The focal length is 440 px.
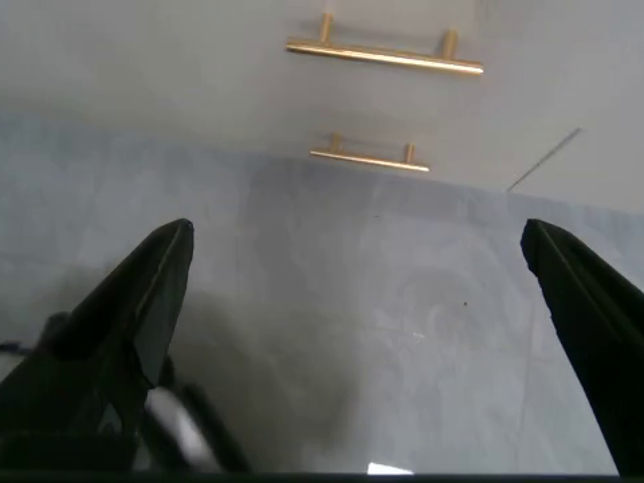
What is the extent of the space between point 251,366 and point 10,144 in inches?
22.83

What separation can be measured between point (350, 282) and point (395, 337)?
10.9cm

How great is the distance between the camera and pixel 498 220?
2.208 ft

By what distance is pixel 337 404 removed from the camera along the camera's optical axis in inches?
26.96

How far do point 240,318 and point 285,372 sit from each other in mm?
111

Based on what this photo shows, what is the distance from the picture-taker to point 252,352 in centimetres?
70.3

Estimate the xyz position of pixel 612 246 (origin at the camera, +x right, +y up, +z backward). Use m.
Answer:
(0.439, -0.007, -0.653)

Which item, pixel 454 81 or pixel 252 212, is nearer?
pixel 454 81

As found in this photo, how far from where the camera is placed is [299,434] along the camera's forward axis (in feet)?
2.256

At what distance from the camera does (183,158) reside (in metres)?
0.738

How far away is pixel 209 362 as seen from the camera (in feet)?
2.326

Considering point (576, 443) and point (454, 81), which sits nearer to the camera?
point (454, 81)

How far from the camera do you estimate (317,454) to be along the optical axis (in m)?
0.683

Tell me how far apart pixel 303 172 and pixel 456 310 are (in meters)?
0.324

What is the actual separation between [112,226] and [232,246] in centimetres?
21.3

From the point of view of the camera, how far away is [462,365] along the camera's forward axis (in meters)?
0.665

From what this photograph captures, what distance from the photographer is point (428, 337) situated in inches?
26.50

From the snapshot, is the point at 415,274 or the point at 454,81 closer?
the point at 454,81

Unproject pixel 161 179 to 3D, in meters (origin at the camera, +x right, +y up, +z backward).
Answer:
(-0.268, 0.105, -0.739)

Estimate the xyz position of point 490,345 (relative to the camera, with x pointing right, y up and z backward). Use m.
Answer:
(0.256, -0.158, -0.662)

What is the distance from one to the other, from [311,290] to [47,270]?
45.3cm
